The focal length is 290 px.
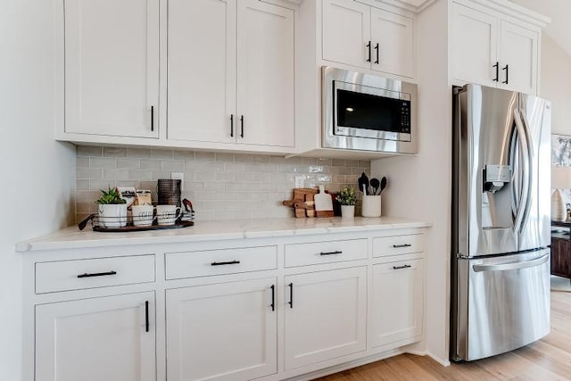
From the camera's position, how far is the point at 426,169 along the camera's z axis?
6.57 ft

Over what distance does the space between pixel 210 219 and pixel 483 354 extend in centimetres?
202

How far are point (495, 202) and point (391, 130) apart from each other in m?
0.83

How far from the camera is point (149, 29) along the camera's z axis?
1.60 meters

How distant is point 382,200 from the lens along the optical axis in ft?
7.90

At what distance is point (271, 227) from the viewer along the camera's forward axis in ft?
5.53

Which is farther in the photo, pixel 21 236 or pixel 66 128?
pixel 66 128

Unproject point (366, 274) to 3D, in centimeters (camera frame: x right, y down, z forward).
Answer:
(50, 52, 179)

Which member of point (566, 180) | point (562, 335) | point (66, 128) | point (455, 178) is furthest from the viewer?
point (566, 180)

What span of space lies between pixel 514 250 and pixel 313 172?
1.49 meters

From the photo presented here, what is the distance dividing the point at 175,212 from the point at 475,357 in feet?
6.88

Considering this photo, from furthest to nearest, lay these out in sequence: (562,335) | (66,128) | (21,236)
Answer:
(562,335) → (66,128) → (21,236)

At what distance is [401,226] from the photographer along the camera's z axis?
6.14 ft

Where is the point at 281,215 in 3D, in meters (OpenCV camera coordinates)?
(-0.03, 0.20, 2.24)

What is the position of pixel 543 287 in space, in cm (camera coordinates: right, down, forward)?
(190, 72, 211)

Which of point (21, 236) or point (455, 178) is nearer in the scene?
point (21, 236)

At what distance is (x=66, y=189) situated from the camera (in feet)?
5.31

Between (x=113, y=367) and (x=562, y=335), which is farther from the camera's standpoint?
(x=562, y=335)

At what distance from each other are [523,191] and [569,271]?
2222mm

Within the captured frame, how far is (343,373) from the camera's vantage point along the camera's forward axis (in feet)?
6.01

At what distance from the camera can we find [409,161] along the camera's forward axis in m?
2.14

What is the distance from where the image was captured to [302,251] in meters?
1.62

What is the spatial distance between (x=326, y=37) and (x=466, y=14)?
1.00 m
